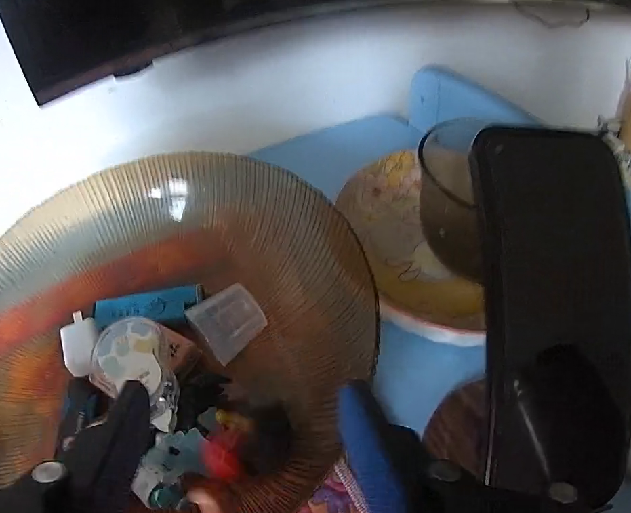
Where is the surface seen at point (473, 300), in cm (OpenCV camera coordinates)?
(10.7, 2.8, 26.8)

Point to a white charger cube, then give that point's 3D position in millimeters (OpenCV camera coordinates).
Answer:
(76, 341), at (-148, 53, 228)

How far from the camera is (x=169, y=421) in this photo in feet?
0.610

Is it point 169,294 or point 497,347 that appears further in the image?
point 169,294

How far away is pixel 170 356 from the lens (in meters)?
0.215

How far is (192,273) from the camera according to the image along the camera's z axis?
293mm

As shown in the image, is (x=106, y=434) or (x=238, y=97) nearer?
(x=106, y=434)

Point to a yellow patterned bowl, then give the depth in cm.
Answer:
(400,236), 30.7 cm

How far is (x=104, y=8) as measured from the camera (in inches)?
7.20

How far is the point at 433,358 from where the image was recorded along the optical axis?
0.248 metres

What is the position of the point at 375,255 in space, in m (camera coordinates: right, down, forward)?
(0.043, -0.001, 0.296)

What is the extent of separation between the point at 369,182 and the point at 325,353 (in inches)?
6.33

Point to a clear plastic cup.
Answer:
(228, 321)

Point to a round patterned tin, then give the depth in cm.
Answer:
(129, 352), 21.1 cm

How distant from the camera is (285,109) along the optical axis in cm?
39.8

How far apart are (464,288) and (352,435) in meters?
0.200

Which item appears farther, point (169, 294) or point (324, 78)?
point (324, 78)

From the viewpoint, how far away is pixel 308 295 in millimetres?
244

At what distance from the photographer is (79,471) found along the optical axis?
2.55 inches

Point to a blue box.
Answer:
[146,308]

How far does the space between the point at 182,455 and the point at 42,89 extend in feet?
0.721

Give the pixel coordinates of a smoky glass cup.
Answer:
(448,202)

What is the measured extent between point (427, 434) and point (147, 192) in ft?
0.804
